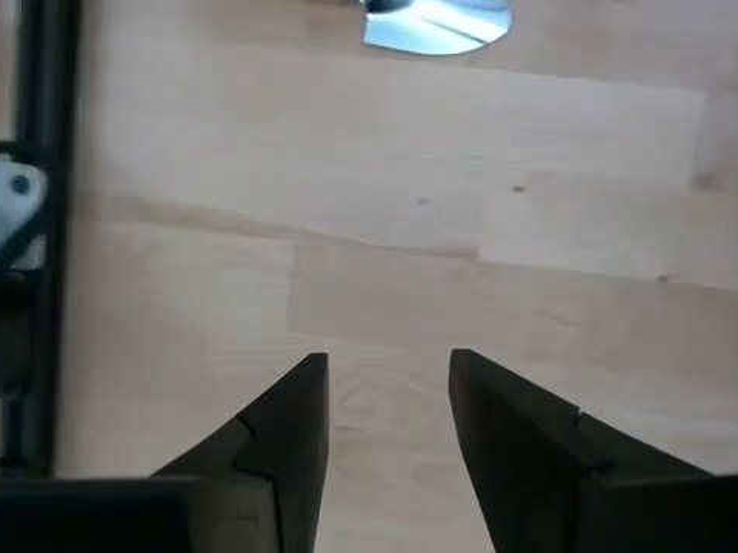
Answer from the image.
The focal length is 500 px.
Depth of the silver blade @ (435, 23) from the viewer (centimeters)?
23.7 cm.
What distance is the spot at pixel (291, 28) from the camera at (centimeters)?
23.6 cm.
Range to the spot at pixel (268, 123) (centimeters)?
24.0 cm.
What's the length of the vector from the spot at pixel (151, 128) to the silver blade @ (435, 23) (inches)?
5.7 in.
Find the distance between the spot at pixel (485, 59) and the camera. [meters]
0.239 m.
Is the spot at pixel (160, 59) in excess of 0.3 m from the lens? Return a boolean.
False
